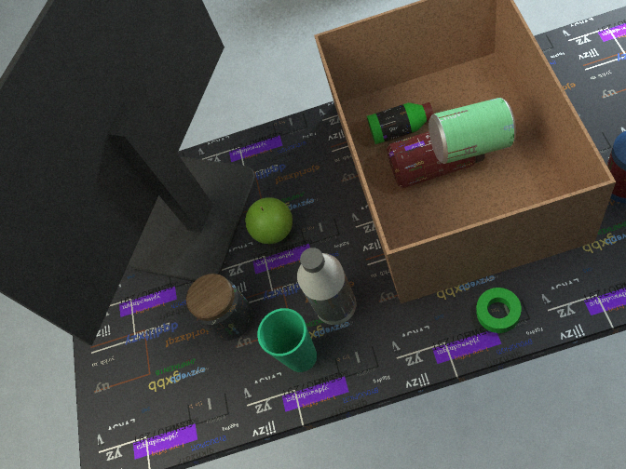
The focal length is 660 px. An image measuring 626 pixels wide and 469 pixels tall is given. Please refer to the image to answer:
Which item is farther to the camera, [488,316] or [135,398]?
[135,398]

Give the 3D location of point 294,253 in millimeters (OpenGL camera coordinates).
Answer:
(-29, -30, -1054)

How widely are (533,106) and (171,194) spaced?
0.574 m

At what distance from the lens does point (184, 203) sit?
3.391 feet

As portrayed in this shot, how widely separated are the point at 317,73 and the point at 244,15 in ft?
1.368

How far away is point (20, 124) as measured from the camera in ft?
2.407

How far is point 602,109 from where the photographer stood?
41.45 inches

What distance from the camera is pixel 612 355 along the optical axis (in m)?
1.606

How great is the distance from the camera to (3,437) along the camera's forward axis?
1.869 meters

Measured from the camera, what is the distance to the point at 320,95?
7.169 feet

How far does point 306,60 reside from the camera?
7.447ft

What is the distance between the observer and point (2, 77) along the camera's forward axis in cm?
70.8

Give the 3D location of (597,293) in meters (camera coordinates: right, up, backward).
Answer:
(0.403, -0.084, -0.918)

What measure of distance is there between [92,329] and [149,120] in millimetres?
293

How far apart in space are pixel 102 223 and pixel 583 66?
81.0 cm
